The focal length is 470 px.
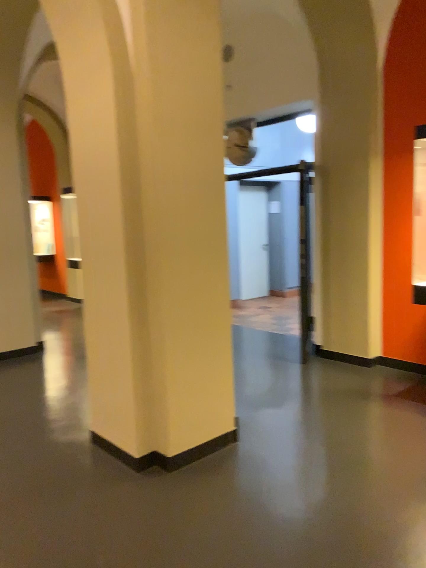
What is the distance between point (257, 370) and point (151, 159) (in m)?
2.59

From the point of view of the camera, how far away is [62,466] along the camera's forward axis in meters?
2.85

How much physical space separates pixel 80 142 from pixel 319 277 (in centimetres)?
280

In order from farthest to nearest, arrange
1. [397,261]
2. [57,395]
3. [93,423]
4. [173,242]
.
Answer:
[397,261], [57,395], [93,423], [173,242]

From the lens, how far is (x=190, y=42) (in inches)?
104

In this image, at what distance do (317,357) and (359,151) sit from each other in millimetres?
2071

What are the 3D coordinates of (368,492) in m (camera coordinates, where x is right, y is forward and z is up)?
(0.81, 2.45, -1.11)

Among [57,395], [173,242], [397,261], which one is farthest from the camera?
[397,261]

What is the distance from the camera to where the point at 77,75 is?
8.96 ft

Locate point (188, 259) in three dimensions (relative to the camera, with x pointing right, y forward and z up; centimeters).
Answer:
(-14, 275, 11)

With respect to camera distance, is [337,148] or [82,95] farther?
[337,148]

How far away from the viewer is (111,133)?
8.82 ft

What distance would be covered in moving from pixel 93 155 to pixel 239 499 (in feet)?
6.85

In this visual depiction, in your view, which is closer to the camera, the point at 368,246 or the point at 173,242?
the point at 173,242

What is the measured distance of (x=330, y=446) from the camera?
2.97m

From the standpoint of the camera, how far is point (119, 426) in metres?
2.95

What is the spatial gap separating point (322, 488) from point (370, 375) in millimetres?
1956

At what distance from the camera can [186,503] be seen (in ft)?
7.98

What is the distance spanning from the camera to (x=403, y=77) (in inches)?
164

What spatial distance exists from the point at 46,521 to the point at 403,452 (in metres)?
2.04

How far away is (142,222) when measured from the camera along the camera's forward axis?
2.67m

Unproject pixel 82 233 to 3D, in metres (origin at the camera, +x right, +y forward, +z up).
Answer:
(-0.84, 3.07, 0.29)
